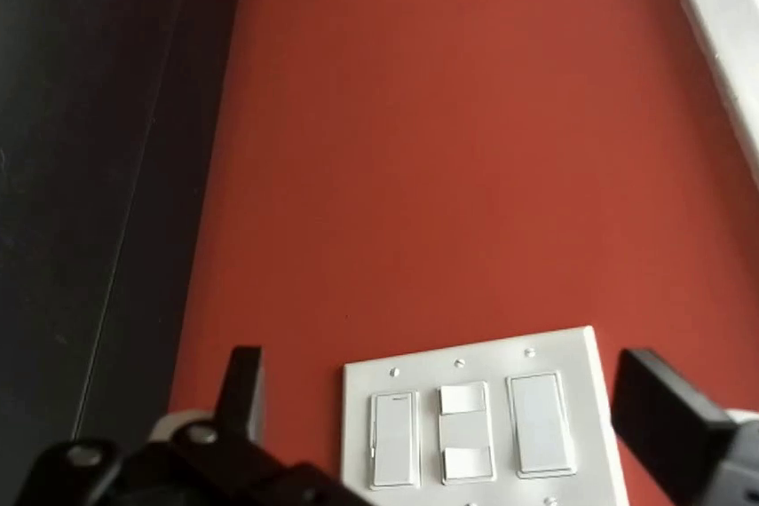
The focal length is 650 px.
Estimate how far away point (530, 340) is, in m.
0.420
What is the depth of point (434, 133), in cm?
53.7
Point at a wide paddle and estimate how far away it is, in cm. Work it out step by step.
Location: (540, 426)
Opposite edges: (534, 375), (547, 472)
Size in the image = √((547 - 534)² + (472 - 375)²) = 98 px
True size ≈ 6.0 cm
Depth = focal length · true size / size in the image = 650 · 6.0 / 98 = 39.8 cm
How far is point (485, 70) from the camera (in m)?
0.549
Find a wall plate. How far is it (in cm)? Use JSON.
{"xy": [495, 360], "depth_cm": 42.1}
